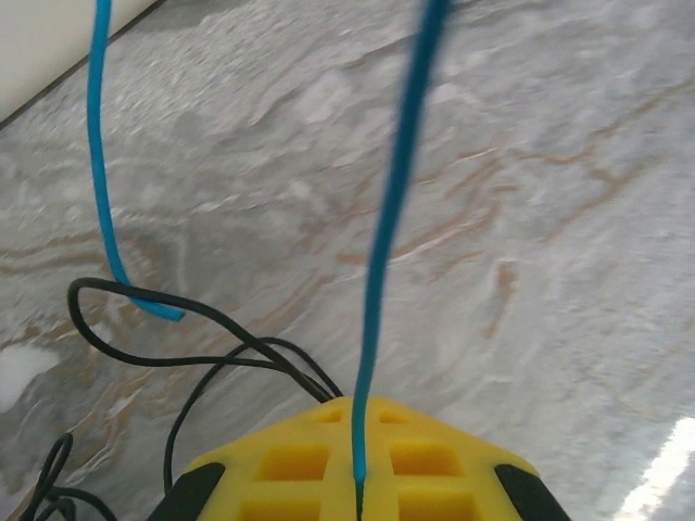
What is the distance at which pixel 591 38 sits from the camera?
0.15m

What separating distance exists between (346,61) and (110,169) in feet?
0.31

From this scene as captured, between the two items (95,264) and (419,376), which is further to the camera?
(95,264)

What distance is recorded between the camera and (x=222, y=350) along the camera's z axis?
5.00 inches

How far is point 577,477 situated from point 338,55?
154 mm

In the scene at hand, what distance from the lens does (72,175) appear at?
0.15 m

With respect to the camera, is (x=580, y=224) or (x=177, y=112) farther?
(x=177, y=112)

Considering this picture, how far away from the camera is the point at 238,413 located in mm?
121

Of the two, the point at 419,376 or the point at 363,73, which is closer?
the point at 419,376

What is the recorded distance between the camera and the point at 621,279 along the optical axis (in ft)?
0.40

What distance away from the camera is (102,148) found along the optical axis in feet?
0.51

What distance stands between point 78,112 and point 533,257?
172 mm

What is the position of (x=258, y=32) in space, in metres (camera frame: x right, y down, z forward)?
(-0.037, -0.090, 0.165)

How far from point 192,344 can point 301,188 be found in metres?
0.06

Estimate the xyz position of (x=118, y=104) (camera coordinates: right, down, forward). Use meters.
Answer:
(-0.089, -0.060, 0.161)

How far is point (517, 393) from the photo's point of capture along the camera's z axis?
115 mm

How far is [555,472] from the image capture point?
10.8 centimetres

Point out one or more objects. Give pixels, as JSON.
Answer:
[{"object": "black cables", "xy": [206, 358]}, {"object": "blue cable", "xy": [393, 206]}]
